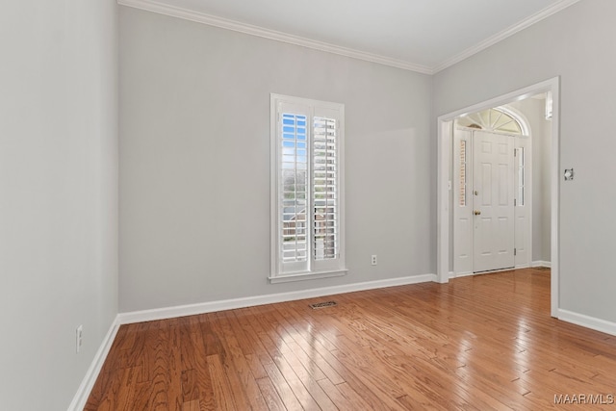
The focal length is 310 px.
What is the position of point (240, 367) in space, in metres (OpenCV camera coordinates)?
(-0.46, 1.10, 2.10)

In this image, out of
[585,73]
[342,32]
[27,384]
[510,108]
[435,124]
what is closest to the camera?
[27,384]

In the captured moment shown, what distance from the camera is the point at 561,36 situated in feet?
9.64

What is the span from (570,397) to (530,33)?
3313mm

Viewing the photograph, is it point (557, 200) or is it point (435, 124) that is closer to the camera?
point (557, 200)

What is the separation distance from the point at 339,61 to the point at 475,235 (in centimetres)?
331

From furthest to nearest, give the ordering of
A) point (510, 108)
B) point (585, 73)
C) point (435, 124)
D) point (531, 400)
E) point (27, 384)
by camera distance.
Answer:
1. point (510, 108)
2. point (435, 124)
3. point (585, 73)
4. point (531, 400)
5. point (27, 384)

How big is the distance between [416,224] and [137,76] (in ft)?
12.3

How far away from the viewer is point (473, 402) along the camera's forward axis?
1706mm

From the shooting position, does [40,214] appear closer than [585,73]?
Yes

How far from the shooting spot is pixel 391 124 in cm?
417

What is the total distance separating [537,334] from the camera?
260 cm

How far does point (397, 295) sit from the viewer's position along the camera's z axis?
12.2ft

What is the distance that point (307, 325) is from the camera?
2820 mm

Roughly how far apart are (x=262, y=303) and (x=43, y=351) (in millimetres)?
2283

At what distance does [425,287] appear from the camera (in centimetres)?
411

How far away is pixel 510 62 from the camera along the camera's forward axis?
11.1 ft

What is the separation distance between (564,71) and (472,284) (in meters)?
2.67

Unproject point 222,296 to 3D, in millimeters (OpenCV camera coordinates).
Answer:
(-893, 959, 3248)

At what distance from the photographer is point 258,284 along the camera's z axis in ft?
11.2

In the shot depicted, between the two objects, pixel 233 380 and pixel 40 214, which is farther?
pixel 233 380

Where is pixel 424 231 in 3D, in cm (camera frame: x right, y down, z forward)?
(166, 37, 439)

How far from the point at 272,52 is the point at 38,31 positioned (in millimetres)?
2570
